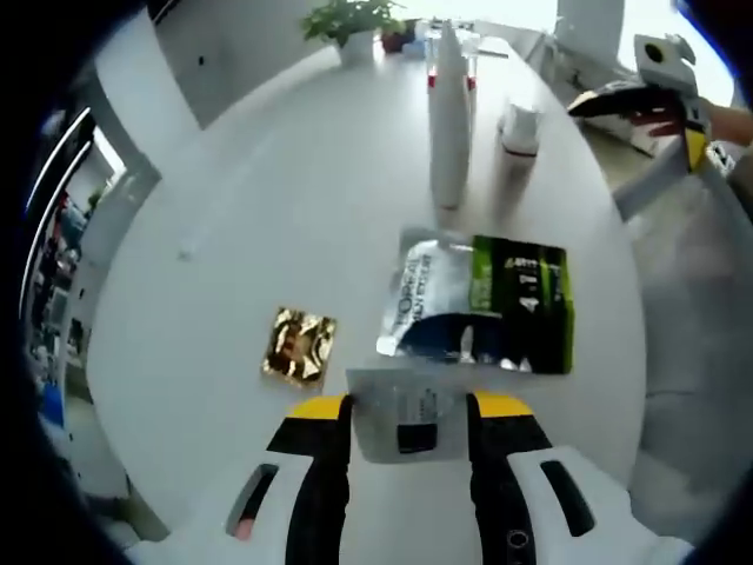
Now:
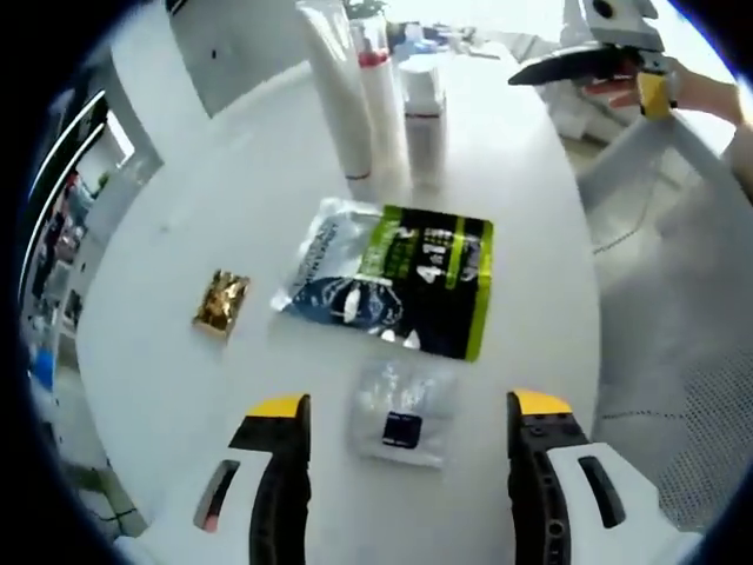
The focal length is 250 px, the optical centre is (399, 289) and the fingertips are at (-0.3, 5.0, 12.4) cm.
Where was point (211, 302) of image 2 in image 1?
[284, 347]
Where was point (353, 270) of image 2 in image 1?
[462, 305]
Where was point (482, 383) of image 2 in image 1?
[572, 391]
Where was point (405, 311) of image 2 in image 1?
[514, 340]
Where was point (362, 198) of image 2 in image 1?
[448, 227]
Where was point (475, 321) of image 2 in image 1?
[568, 342]
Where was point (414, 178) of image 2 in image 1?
[497, 207]
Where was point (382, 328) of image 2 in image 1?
[498, 358]
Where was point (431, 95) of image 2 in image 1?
[532, 136]
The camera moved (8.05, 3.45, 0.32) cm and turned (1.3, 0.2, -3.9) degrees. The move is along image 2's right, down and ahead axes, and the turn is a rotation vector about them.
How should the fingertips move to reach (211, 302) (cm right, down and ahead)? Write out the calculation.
In image 1: (284, 347)
Lens distortion: too large to triangulate
Depth by eye: about 19.2 cm
Right of the camera: about -18.4 cm
Down from the camera: about 1.3 cm
Offset = (right, down, depth) - fingertips = (-18.4, 1.3, 19.2) - (-0.3, 5.0, 12.4) = (-18.1, -3.7, 6.8) cm
Between the fingers? no
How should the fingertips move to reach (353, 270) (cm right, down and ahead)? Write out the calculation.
In image 1: (462, 305)
Lens distortion: small
With the camera's turn undone = (462, 305) rotated by (-1.3, -0.2, 3.9) degrees = (460, 315)
Parallax in x = 460 - 353 = 107 px
Pixels from centre = 460 - 399 = 61 px
Depth = (focal length * move right - pixels from centre * move ahead) / parallax = (250 * 8.05 - 61 * 0.32) / 107 = (2012.5 - 19.52) / 107 = 1992.98 / 107 = 18.6 cm
Right of the camera = (x - centre x) * depth / focal length = (353 - 399) * 18.6 / 250 = -3.4 cm
Down from the camera = (y - centre y) * depth / focal length = (270 - 289) * 18.6 / 250 = -1.4 cm
Offset = (right, down, depth) - fingertips = (-3.4, -1.4, 18.6) - (-0.3, 5.0, 12.4) = (-3.1, -6.4, 6.2) cm
Between the fingers? no
